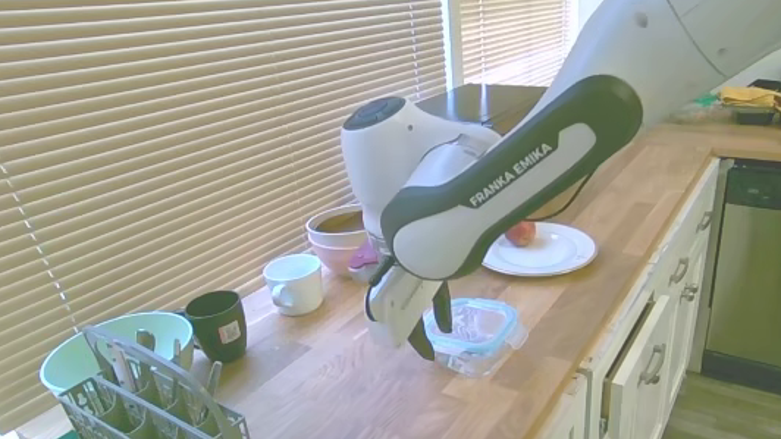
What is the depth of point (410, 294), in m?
0.676
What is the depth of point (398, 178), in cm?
58.2
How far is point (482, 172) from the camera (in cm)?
45.6
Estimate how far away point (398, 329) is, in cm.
65.7
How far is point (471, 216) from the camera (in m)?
0.478
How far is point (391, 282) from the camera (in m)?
0.644
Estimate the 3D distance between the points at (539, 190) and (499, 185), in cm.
3.1
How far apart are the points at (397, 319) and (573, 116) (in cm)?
32.8
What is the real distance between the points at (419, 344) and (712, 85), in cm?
47.1
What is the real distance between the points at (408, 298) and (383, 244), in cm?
7.5
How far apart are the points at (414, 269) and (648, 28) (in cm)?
26.8
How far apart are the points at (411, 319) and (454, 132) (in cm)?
23.1
